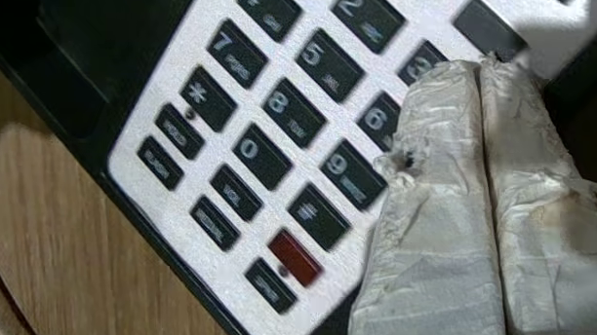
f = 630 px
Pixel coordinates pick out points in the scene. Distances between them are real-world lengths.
line length the spot at pixel (187, 198) to the spot at pixel (145, 298)	0.07 m
the spot at pixel (440, 156)/the spot at pixel (142, 227) farther from lens	the spot at pixel (142, 227)
the spot at pixel (187, 198) z distance from camera	0.19 m
